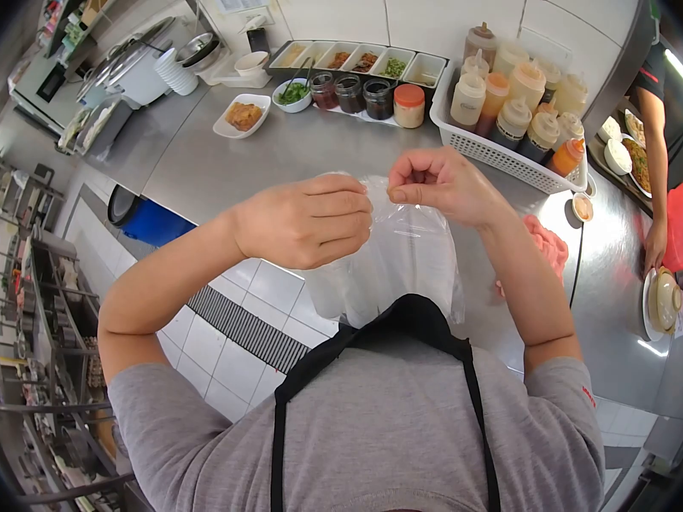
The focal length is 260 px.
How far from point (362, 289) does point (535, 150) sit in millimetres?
412

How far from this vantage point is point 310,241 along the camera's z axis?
0.184 metres

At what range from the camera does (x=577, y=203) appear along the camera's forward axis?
0.382 metres

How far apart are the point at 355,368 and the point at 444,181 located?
186 millimetres

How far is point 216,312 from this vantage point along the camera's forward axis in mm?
1409

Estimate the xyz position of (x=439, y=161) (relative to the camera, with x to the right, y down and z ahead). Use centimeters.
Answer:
(8.4, -8.1, 20.6)

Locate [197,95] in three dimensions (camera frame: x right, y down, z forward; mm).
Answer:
(-549, -614, 754)

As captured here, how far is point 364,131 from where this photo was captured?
0.614 metres

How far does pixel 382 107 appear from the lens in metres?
0.504

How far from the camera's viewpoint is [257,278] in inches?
57.45

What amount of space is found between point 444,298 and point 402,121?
1.238 feet

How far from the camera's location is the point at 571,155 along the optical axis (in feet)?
0.970

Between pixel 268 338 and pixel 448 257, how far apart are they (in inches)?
48.16

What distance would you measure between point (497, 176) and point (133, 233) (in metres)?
1.542

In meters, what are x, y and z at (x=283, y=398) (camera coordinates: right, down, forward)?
(-0.051, 0.126, 0.205)

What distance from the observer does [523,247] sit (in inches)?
8.52

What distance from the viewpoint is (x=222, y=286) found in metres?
1.450
